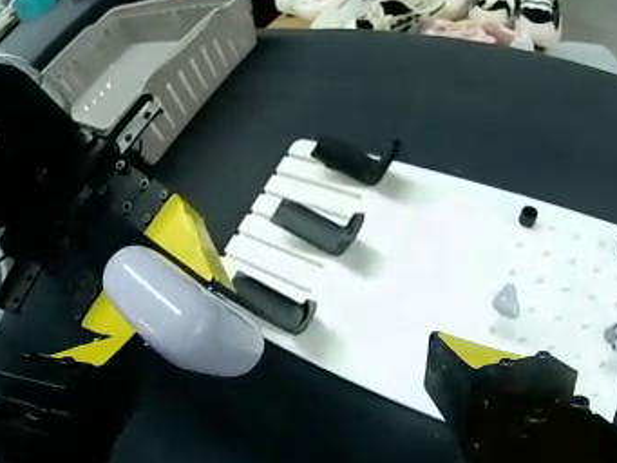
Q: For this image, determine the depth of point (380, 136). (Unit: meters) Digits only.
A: 0.313
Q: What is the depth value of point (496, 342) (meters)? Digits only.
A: 0.203
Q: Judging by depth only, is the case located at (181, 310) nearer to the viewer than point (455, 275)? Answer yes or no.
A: yes
